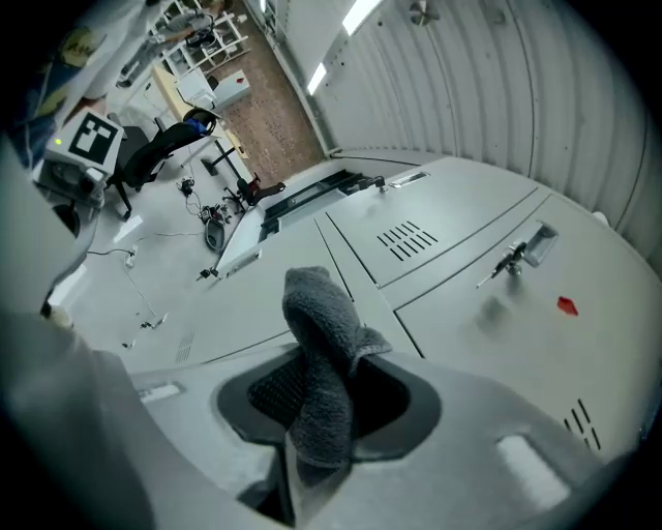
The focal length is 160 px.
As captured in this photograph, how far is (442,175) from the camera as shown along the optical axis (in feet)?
0.950

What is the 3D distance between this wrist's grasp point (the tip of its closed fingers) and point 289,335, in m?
0.078

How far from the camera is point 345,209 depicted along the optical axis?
1.072 feet

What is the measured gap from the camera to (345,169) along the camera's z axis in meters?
3.191

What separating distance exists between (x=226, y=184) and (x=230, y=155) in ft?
3.389

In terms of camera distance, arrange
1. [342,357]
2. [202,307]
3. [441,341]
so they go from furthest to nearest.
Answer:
[202,307], [441,341], [342,357]

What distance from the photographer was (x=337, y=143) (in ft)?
11.109

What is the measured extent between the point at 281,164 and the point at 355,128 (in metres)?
2.056

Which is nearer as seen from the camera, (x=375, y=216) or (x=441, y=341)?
(x=441, y=341)

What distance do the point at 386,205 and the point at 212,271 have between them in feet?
1.396

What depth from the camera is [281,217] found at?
280.9cm

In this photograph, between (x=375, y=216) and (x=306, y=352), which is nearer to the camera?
(x=306, y=352)

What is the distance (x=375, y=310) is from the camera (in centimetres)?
15.1

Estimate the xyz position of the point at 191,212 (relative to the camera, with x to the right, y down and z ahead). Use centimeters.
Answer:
(-181.3, -69.2, 156.3)

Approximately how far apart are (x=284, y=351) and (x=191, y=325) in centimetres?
34.3

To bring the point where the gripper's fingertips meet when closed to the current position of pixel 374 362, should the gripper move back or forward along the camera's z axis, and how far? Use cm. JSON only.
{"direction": "back", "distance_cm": 3.3}

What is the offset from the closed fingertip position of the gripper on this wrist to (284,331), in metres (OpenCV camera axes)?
(-0.048, 0.025, 0.066)

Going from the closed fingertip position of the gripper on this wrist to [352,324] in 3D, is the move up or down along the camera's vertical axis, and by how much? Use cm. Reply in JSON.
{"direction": "up", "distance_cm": 1.9}

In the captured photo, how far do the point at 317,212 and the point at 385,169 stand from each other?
2.150 meters

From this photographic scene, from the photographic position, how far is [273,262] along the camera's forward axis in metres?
0.291

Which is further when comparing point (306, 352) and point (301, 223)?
point (301, 223)

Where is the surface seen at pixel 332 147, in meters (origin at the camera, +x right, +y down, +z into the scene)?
(0.018, -3.098, 3.506)

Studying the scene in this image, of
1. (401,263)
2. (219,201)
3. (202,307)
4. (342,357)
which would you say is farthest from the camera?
(219,201)

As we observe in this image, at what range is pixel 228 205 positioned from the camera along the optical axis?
2.498 metres

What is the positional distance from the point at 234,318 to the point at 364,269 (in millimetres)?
218

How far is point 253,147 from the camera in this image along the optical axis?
123.19 inches

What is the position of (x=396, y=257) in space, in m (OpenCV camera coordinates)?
(0.081, -0.011, 0.186)
